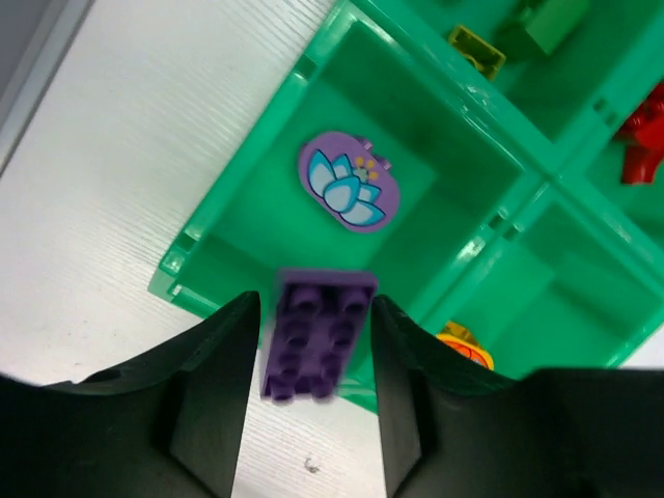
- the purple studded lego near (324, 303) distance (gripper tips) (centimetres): 2.8
